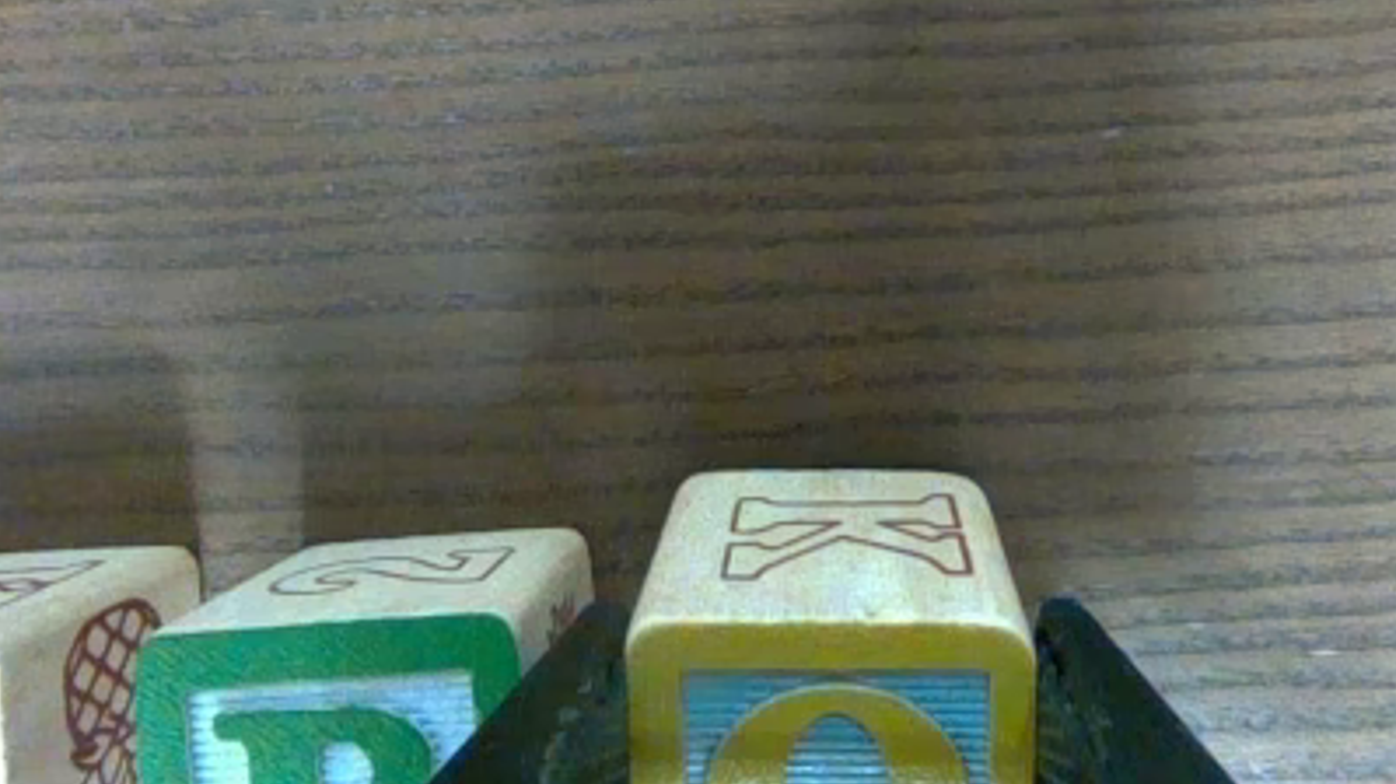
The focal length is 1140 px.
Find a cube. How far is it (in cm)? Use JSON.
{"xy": [827, 652], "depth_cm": 7.7}
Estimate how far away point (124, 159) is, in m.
0.116
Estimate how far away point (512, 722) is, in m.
0.074
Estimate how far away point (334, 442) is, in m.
0.116
